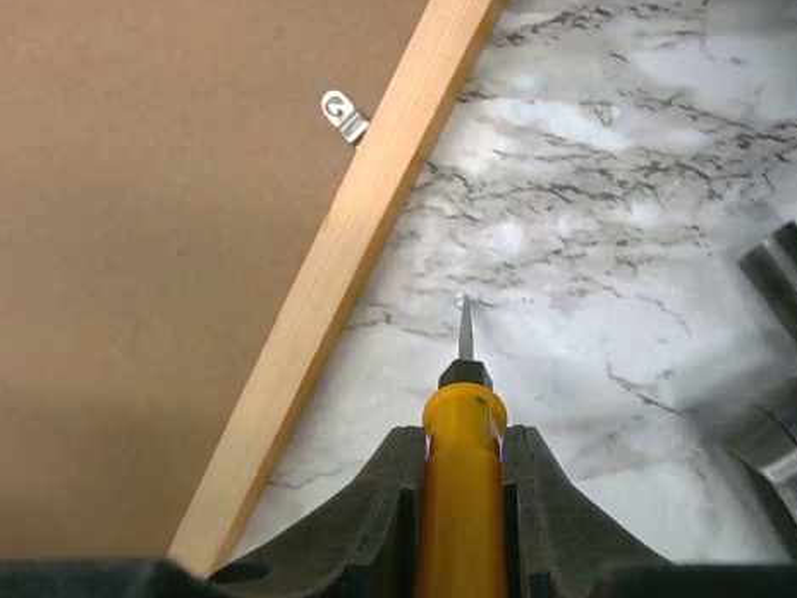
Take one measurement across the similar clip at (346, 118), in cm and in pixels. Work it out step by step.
Real size ≈ 1.6 cm
Endpoints: (323, 95), (362, 134)
Apparent size = √((362 − 323)² + (134 − 95)²) = 55 px
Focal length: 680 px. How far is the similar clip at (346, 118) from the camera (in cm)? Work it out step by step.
Distance from the camera = focal length × real size ÷ apparent size = 680 × 1.6 ÷ 55 = 19.8 cm
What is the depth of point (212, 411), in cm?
20.9
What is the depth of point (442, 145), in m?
0.201
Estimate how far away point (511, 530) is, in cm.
11.4
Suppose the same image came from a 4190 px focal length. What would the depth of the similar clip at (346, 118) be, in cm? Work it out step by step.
Distance from the camera = focal length × real size ÷ apparent size = 4190 × 1.6 ÷ 55 = 121.9 cm
